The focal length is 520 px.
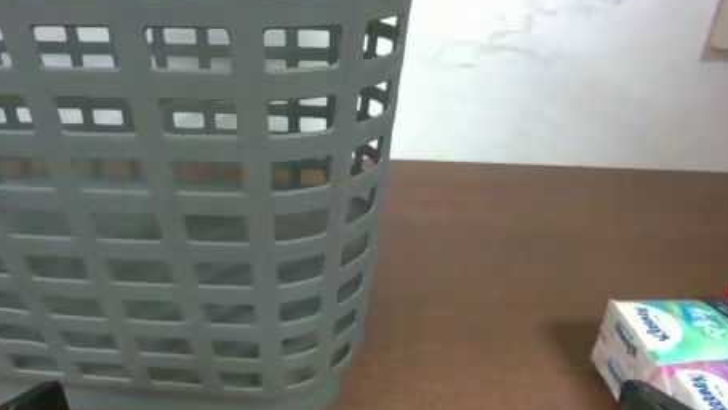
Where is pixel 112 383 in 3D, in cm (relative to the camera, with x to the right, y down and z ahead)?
(-12.9, 9.2, 25.9)

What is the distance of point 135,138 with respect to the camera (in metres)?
0.176

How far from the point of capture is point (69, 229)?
0.207 meters

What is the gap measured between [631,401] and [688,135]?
2.045ft

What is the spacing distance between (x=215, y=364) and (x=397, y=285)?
0.620 ft

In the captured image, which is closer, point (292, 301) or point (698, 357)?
point (292, 301)

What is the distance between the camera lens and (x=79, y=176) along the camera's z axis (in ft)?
0.608

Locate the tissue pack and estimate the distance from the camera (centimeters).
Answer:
(672, 338), 27.7 centimeters

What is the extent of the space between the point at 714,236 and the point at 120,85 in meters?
0.519

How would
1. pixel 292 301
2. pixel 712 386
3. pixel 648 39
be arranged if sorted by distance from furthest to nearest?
pixel 648 39 > pixel 712 386 > pixel 292 301

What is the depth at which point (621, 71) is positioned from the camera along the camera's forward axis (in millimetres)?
569

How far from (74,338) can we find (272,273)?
0.376 ft

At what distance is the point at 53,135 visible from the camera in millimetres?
176

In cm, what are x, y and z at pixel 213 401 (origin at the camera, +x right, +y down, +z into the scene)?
(-7.9, 10.3, 26.8)

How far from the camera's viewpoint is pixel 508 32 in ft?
1.823

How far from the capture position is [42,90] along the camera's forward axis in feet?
0.548

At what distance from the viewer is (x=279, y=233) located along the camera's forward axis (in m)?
0.201

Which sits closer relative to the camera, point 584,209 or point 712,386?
point 712,386
